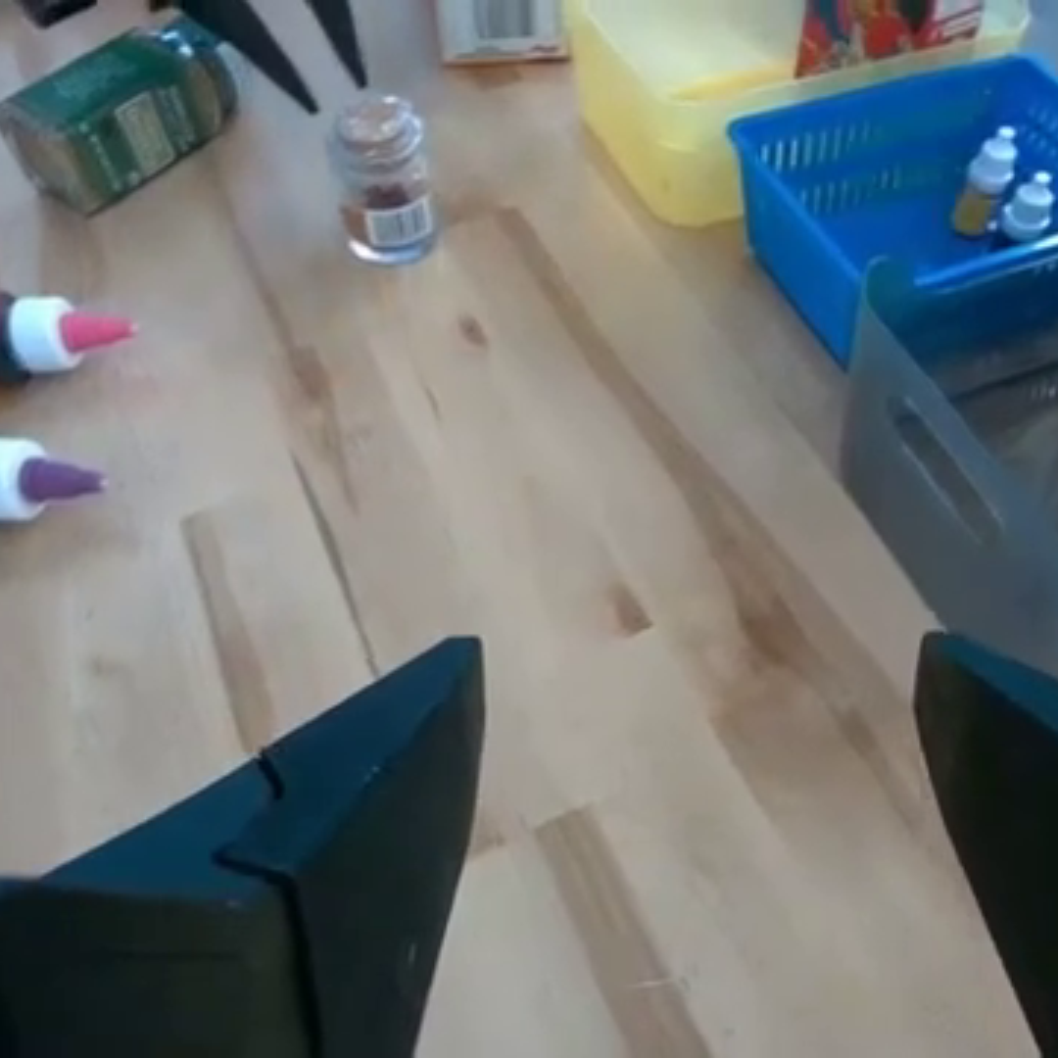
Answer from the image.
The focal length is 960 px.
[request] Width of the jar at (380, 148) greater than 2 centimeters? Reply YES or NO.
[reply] YES
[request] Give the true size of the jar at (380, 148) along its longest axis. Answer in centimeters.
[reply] 6.6 centimeters
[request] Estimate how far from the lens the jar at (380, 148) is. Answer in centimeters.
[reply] 37.8 centimeters
